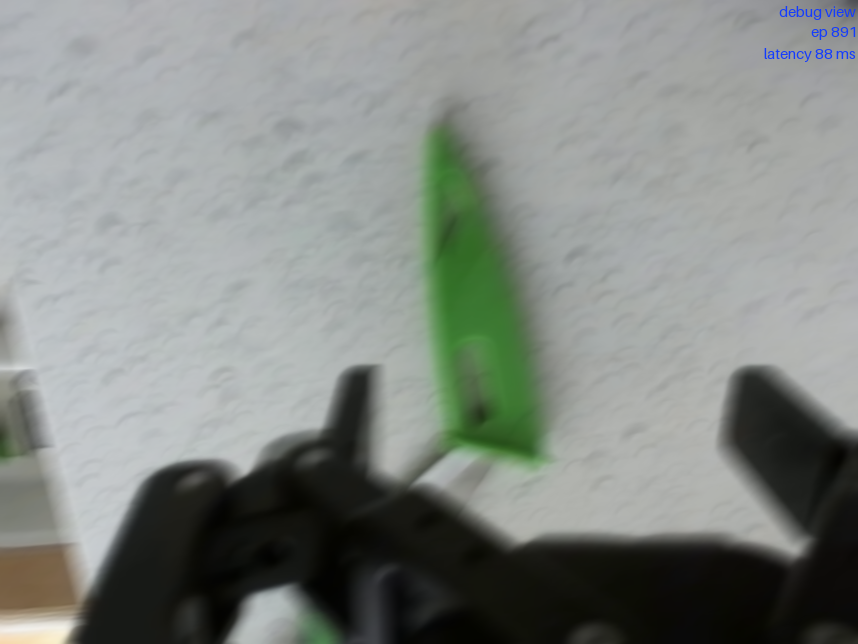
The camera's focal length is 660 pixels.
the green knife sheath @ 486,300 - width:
2.4 cm.
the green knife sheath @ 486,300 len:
8.9 cm.
